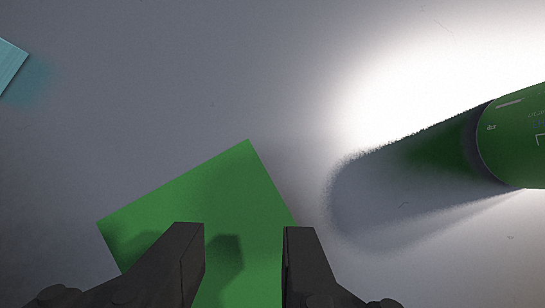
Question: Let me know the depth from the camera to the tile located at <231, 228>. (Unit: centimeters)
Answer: 13.5 centimeters

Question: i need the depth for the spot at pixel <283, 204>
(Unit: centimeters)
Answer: 13.6 centimeters

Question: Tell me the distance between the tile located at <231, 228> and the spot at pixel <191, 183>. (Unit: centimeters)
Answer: 3.1 centimeters

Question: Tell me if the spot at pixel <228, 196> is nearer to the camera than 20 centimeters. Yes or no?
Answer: yes

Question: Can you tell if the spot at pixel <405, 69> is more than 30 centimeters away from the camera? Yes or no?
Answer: no

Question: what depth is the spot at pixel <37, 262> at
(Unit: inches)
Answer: 5.3 inches

